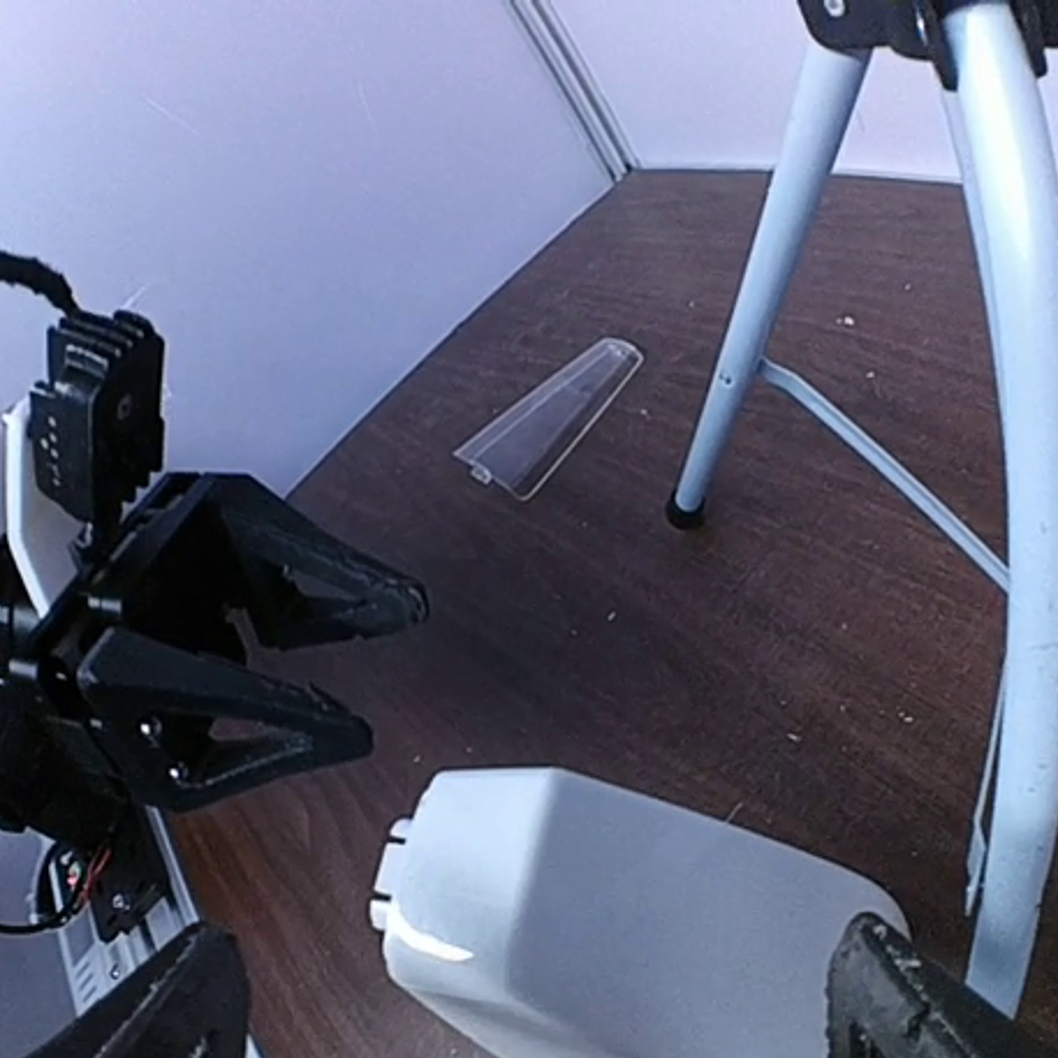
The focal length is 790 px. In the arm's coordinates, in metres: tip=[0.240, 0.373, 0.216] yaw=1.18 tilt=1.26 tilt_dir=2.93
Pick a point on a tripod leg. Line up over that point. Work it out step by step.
Tripod leg: pixel (829, 79)
Spot straight below the gripper: (629, 1011)
Gap right in the image ≈ 0.094 m
Gap up in the image ≈ 0.133 m
Image right, in the arm's axes = (cos(yaw), sin(yaw)) = (cos(1.18), sin(1.18)) = (0.381, 0.925)
Image up, in the arm's axes = (-sin(yaw), cos(yaw)) = (-0.925, 0.381)
Move = gap right · image right + gap up · image up = 0.094 · (0.381, 0.925) + 0.133 · (-0.925, 0.381) = (-0.087, 0.138) m
Goal = tip + move = (0.240, 0.373) + (-0.087, 0.138) = (0.153, 0.511) m
Length of the move = √((-0.087)² + 0.138²) = 0.163 m
Lined up to begin with (within 0.02 m)? 0.163 ≥ 0.02, so no
